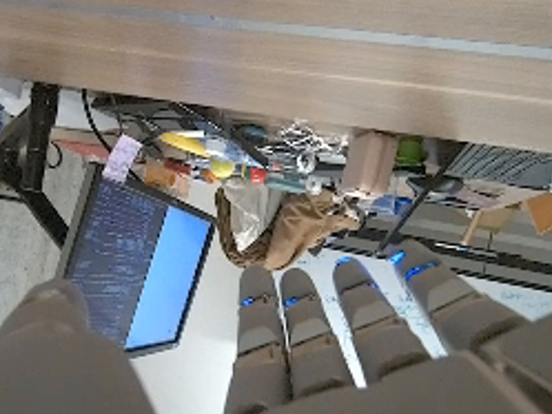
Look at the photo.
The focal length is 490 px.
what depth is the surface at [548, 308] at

Approximately 206.7 cm

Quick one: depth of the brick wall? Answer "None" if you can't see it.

None

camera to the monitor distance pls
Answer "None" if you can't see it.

Approximately 101.3 cm

